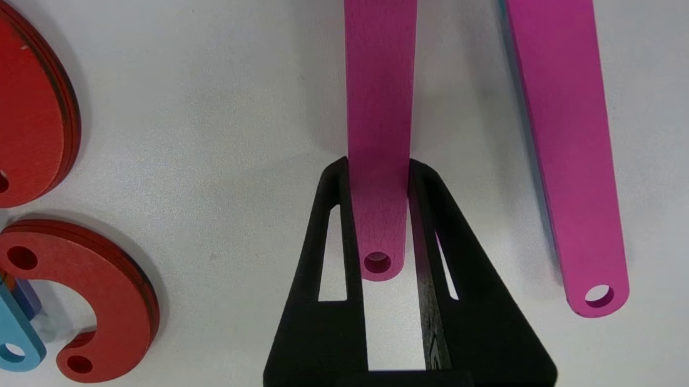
What's farther from the viewpoint: the spot at pixel column 596, row 22 or the spot at pixel column 13, row 385? spot at pixel column 13, row 385
Camera distance of the spot at pixel column 303, row 316? In centimeters, please. Number only. 7.8
Find the distance between the spot at pixel column 596, row 22 and the spot at pixel column 60, row 19. In centimeters, please. Number only. 15.4
